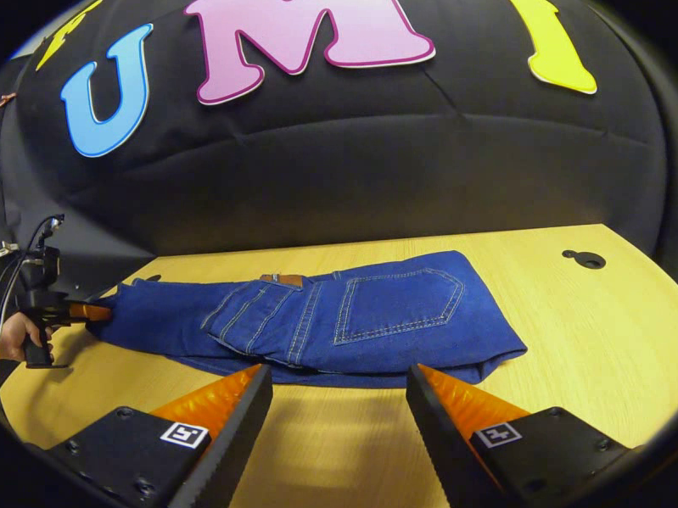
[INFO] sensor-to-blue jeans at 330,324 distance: 27.1cm
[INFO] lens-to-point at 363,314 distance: 27.4cm
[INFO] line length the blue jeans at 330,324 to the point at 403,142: 29.7cm
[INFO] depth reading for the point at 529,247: 36.0cm
